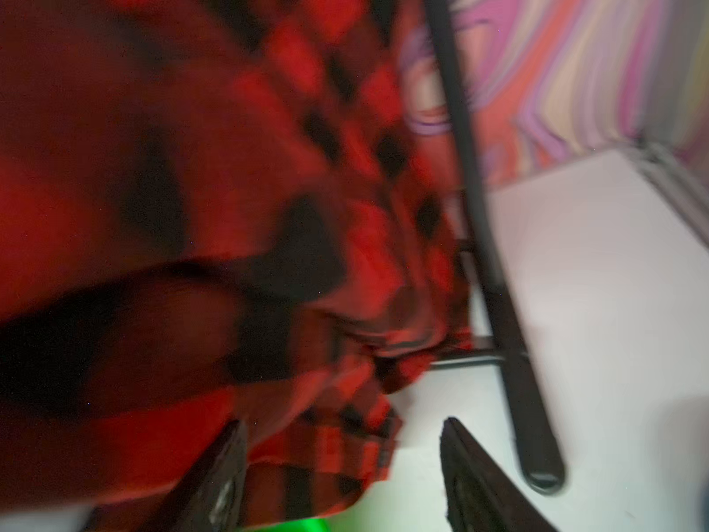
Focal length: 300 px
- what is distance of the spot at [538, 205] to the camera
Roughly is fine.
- About 45 centimeters.
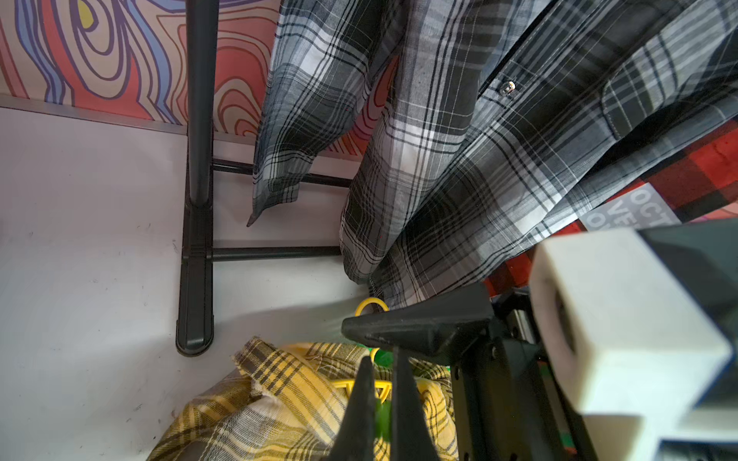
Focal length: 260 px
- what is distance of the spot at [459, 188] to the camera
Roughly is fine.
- About 31 centimeters.
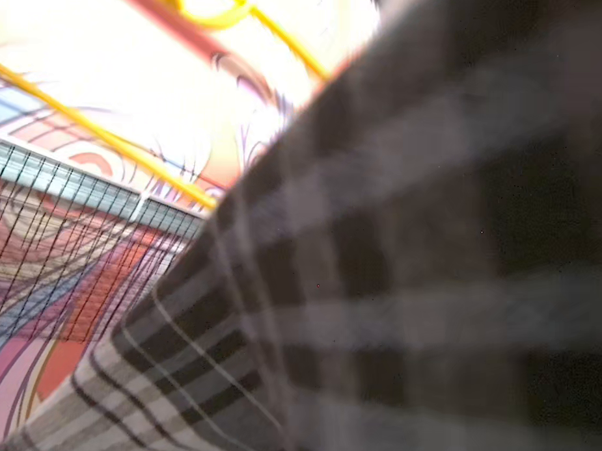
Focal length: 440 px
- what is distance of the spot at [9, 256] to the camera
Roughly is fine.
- About 45 centimeters.
